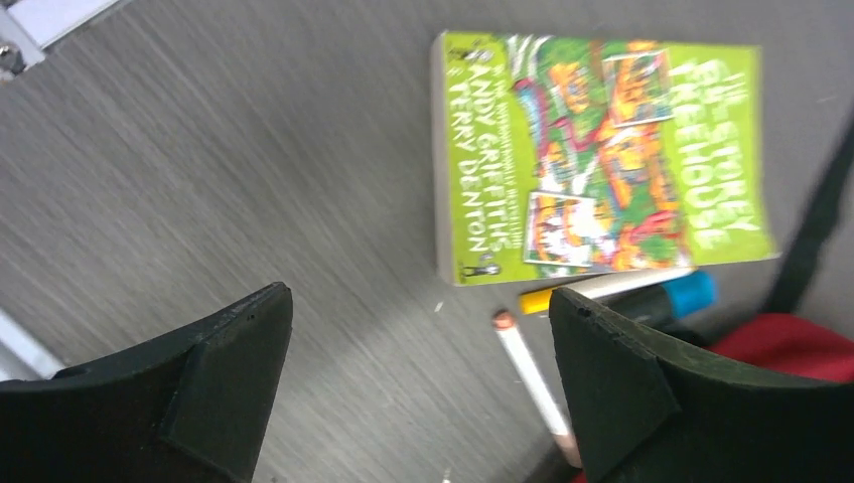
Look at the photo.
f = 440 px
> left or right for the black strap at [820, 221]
Pretty sure it's right.
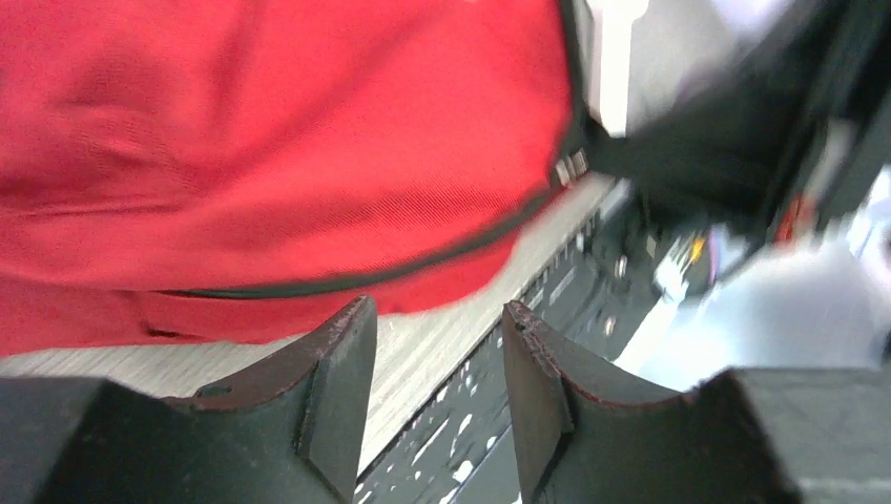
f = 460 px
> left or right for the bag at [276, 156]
Pretty sure it's left.
